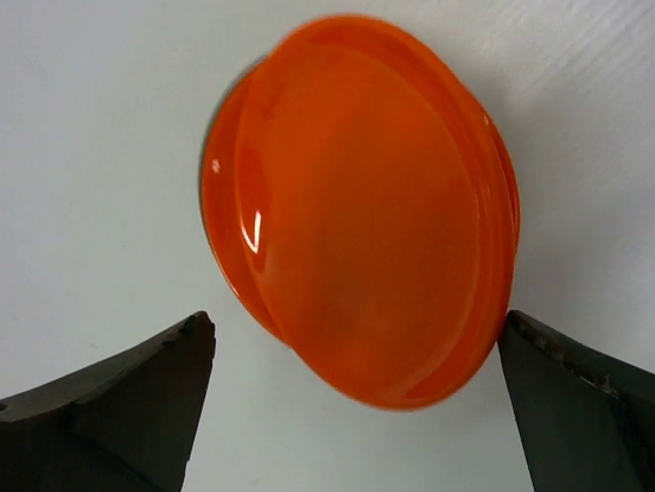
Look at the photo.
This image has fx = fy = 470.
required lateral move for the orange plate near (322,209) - left
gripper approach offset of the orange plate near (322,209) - 7 cm
